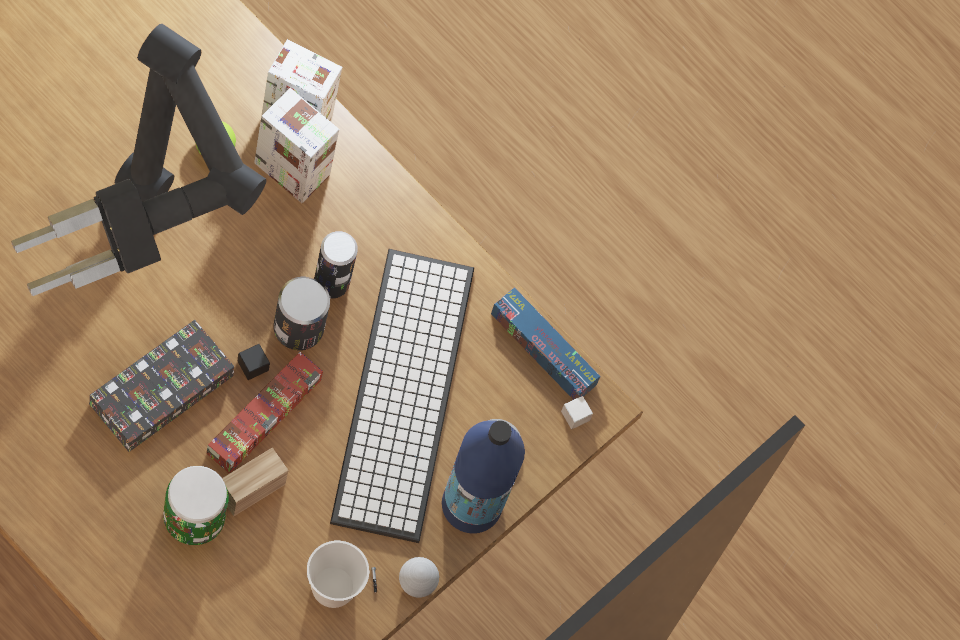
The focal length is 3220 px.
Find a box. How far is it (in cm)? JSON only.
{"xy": [264, 412], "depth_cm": 460.0}
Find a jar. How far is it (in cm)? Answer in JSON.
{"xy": [195, 505], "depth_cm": 446.4}
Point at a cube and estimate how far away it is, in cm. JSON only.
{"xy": [577, 412], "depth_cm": 466.9}
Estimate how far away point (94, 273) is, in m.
4.347
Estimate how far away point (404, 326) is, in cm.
470.3
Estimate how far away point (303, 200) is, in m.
4.763
